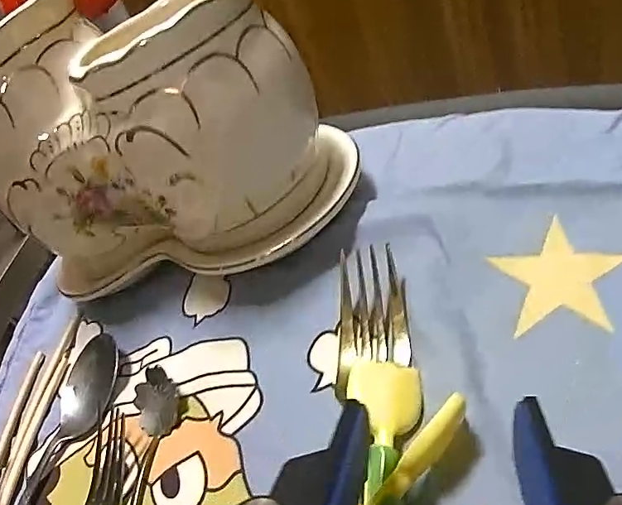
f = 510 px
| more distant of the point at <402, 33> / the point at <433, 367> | point at <402, 33> |
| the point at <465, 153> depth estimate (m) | 0.222 |
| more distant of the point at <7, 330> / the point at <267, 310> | point at <7, 330> |
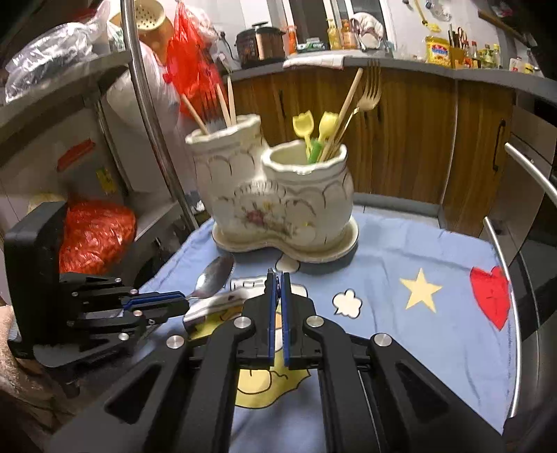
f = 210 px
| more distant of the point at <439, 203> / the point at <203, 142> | point at <439, 203> |
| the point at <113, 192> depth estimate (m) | 0.520 |
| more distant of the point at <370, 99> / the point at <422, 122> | point at <422, 122> |
